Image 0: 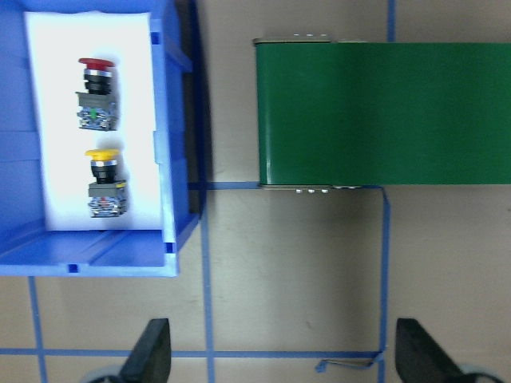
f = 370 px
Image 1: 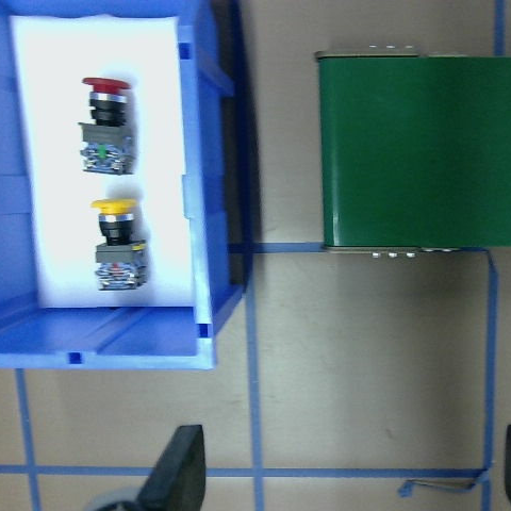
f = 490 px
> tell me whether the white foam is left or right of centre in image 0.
left
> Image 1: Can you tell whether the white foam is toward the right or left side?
left
